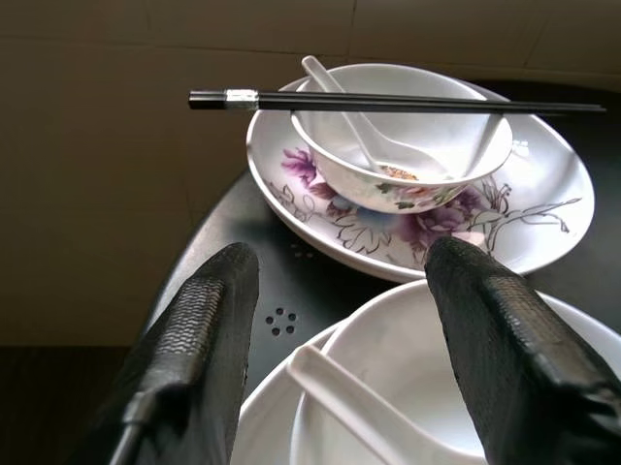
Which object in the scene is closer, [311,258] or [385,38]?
[311,258]

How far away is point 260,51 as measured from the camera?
0.404 m

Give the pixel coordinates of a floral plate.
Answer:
(524, 228)

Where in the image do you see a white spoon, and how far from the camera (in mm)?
(364,406), 129 mm

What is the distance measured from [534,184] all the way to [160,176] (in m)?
0.443

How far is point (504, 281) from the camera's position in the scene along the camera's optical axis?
0.242ft

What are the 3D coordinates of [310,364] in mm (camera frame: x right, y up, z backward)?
(0, -45, -128)

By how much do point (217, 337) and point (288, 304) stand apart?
14.9cm

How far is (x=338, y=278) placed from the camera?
226mm

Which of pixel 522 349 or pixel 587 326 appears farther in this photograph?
pixel 587 326

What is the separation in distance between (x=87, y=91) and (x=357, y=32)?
11.71 inches

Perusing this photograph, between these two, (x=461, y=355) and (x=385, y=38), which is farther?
(x=385, y=38)

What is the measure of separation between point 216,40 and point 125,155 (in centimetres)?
20.1

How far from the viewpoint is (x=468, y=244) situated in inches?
3.87

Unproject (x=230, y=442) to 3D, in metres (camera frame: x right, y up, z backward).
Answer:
(-0.015, -0.041, -0.074)

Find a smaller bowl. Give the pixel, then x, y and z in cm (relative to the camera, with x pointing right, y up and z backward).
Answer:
(437,124), at (8.8, 7.2, -27.3)

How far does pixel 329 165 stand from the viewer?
221 mm

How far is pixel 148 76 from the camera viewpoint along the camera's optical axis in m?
0.420

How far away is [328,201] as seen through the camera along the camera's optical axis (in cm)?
25.5

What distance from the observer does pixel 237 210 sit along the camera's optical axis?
10.21 inches
